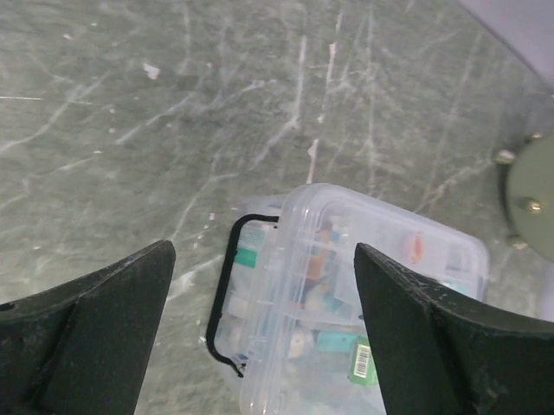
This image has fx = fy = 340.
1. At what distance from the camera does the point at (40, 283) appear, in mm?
Around 249 millimeters.
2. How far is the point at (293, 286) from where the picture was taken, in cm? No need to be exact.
About 21 centimeters from the camera.
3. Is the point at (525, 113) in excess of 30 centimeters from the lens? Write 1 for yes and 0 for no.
1
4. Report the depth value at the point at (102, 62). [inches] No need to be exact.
Somewhere near 11 inches.
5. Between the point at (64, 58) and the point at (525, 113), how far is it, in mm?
That's roughly 720 millimeters.
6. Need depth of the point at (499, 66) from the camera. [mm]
Roughly 566 millimeters.
